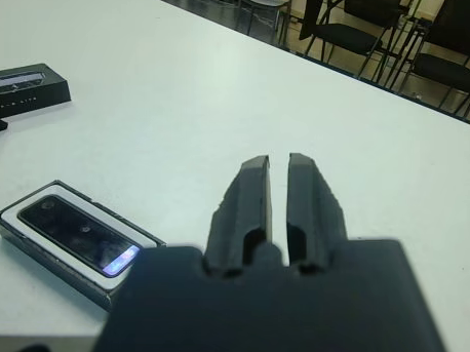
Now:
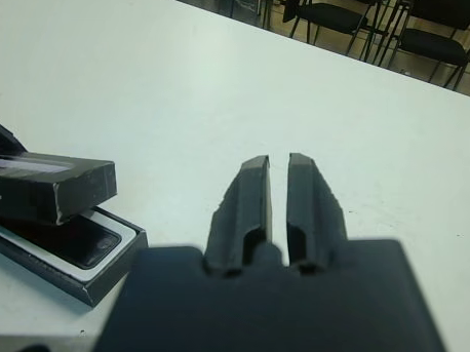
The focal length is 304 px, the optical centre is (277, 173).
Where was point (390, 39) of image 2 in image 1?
[403, 62]
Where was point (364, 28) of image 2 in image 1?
[379, 50]
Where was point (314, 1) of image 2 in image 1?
[331, 21]
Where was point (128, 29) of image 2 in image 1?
[154, 43]
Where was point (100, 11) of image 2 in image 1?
[128, 24]
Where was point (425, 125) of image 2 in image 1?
[434, 155]
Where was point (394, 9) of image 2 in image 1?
[409, 34]
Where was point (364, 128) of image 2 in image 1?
[375, 155]
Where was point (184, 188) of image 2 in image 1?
[201, 203]
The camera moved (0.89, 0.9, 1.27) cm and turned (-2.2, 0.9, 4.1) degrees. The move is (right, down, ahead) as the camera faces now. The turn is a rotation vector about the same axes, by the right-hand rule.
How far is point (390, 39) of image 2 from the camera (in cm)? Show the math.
Same point in image 1: (403, 62)
Lens distortion: small
With the camera's turn undone = (403, 62) rotated by (2.2, -0.9, -4.1) degrees = (391, 41)
Shift in y = 41 - 39 = 2 px, too small to triangulate
Depth ~ 226.3 cm
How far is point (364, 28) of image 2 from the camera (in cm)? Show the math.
Same point in image 1: (379, 50)
Lens distortion: small
With the camera's turn undone = (379, 50) rotated by (2.2, -0.9, -4.1) degrees = (366, 30)
Shift in x = 366 - 364 = 2 px, too small to triangulate
Depth ~ 228.5 cm
